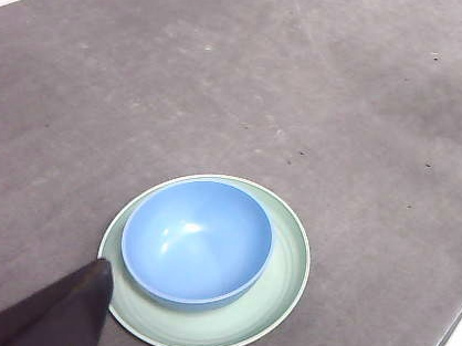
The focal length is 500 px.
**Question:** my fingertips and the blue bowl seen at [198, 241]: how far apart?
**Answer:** 414 millimeters away.

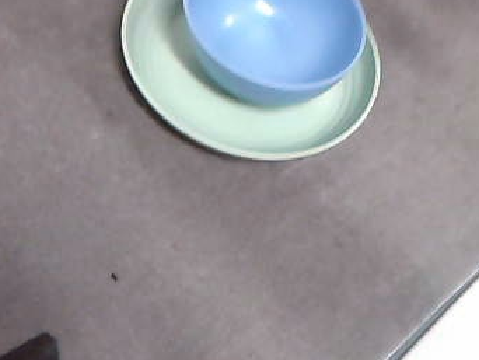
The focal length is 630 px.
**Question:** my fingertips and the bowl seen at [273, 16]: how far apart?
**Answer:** 436 millimeters away.

